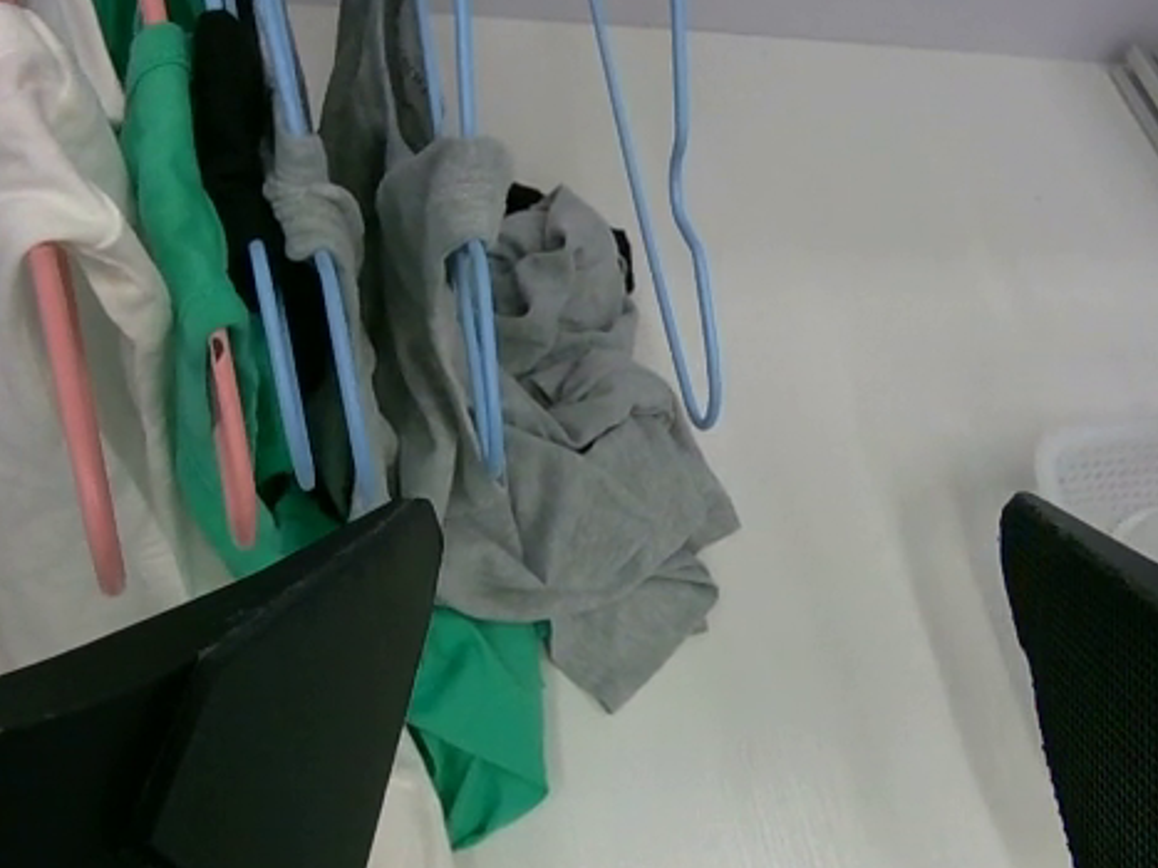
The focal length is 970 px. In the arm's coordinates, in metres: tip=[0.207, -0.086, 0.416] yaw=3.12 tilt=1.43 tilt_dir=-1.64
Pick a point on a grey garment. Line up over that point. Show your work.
Grey garment: pixel (601, 517)
Going straight down, the gripper lands at: (471, 835)
Gap right in the image ≈ 0.043 m
Gap up in the image ≈ 0.150 m
Image right, in the arm's axes = (cos(yaw), sin(yaw)) = (cos(3.12), sin(3.12)) = (-1.000, 0.022)
Image up, in the arm's axes = (-sin(yaw), cos(yaw)) = (-0.022, -1.000)
Move = gap right × image right + gap up × image up = 0.043 × (-1.000, 0.022) + 0.150 × (-0.022, -1.000) = (-0.046, -0.149) m
Goal = tip + move = (0.207, -0.086) + (-0.046, -0.149) = (0.161, -0.235) m
Distance to move = √((-0.046)² + (-0.149)²) = 0.156 m
Already lined up (within 0.02 m)? 0.156 ≥ 0.02, so no
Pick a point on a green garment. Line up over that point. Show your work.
Green garment: pixel (474, 715)
Going straight down, the gripper lands at: (471, 835)
Gap right in the image ≈ -0.008 m
Gap up in the image ≈ 0.048 m
Image right, in the arm's axes = (cos(yaw), sin(yaw)) = (cos(3.12), sin(3.12)) = (-1.000, 0.022)
Image up, in the arm's axes = (-sin(yaw), cos(yaw)) = (-0.022, -1.000)
Move = gap right × image right + gap up × image up = -0.008 × (-1.000, 0.022) + 0.048 × (-0.022, -1.000) = (0.007, -0.048) m
Goal = tip + move = (0.207, -0.086) + (0.007, -0.048) = (0.214, -0.134) m
Distance to move = √(0.007² + (-0.048)²) = 0.049 m
Already lined up (within 0.02 m)? 0.049 ≥ 0.02, so no
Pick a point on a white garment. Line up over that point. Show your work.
White garment: pixel (38, 169)
Going straight down, the gripper lands at: (471, 835)
Gap right in the image ≈ -0.121 m
Gap up in the image ≈ 0.065 m
Image right, in the arm's axes = (cos(yaw), sin(yaw)) = (cos(3.12), sin(3.12)) = (-1.000, 0.022)
Image up, in the arm's axes = (-sin(yaw), cos(yaw)) = (-0.022, -1.000)
Move = gap right × image right + gap up × image up = -0.121 × (-1.000, 0.022) + 0.065 × (-0.022, -1.000) = (0.120, -0.068) m
Goal = tip + move = (0.207, -0.086) + (0.120, -0.068) = (0.327, -0.154) m
Distance to move = √(0.120² + (-0.068)²) = 0.138 m
Already lined up (within 0.02 m)? 0.138 ≥ 0.02, so no
